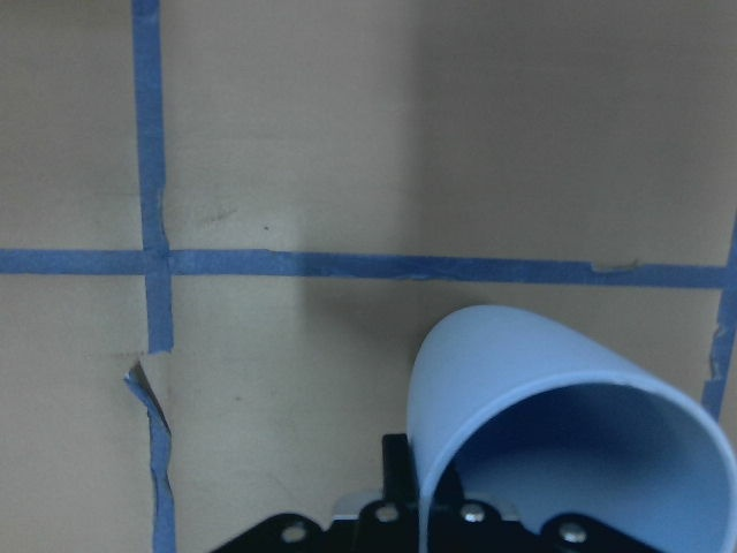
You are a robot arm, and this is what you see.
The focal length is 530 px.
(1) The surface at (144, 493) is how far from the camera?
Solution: Its depth is about 23.2 centimeters.
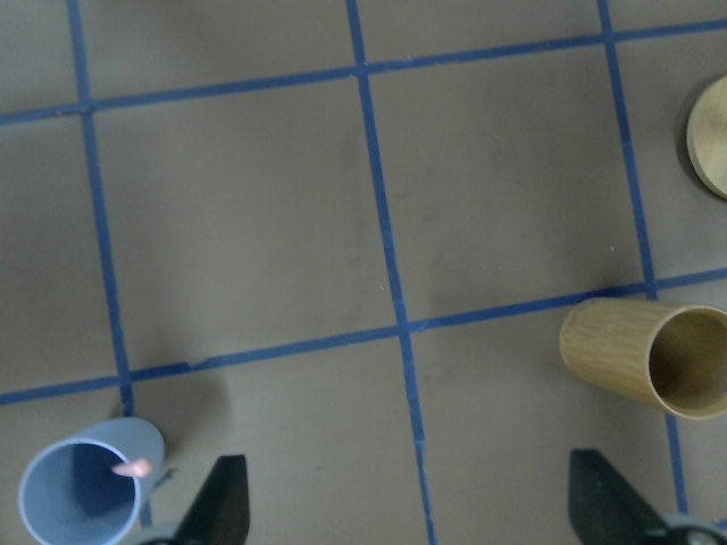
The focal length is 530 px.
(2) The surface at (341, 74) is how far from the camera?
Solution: Its depth is about 47.2 centimeters.
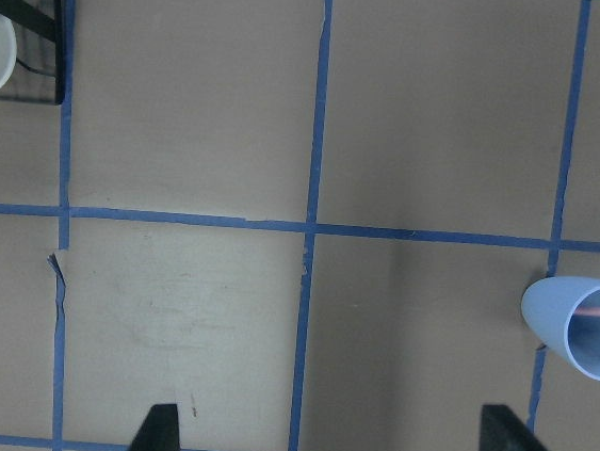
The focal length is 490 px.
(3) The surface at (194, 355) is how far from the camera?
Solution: Its depth is about 49.0 centimeters.
